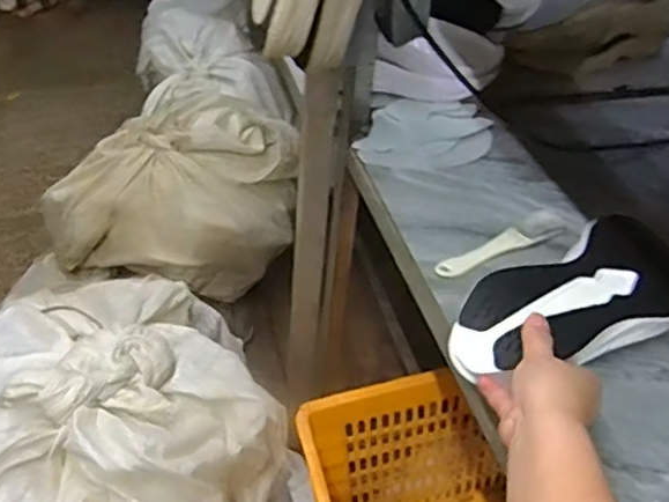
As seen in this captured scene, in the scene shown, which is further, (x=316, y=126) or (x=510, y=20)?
(x=510, y=20)

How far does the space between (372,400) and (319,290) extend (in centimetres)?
19.1

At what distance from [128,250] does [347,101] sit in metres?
0.852

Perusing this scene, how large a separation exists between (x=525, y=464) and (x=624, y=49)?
2.562 feet

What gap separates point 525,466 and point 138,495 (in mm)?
659

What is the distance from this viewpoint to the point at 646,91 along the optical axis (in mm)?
977

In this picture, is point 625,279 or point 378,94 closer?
point 625,279

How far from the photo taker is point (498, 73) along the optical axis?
966 millimetres

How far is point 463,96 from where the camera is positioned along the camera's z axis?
0.932 meters

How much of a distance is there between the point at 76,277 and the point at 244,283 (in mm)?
392

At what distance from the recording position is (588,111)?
93.9cm

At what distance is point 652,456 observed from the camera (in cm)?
56.1

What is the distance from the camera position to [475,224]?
76.0cm

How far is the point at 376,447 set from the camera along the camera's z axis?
1.157 meters

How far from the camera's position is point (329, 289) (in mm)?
1055

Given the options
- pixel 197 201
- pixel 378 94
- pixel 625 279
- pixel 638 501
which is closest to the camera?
pixel 638 501

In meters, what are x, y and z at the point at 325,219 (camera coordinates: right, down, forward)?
(-0.014, -0.045, 0.998)

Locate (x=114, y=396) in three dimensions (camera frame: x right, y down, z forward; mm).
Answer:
(-313, 207, 985)

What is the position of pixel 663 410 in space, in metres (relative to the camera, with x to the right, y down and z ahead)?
(0.269, 0.130, 0.592)

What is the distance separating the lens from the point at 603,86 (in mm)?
977

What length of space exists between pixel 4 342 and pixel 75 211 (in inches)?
18.66

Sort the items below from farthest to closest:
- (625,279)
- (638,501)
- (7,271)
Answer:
1. (7,271)
2. (625,279)
3. (638,501)

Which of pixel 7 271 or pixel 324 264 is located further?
pixel 7 271
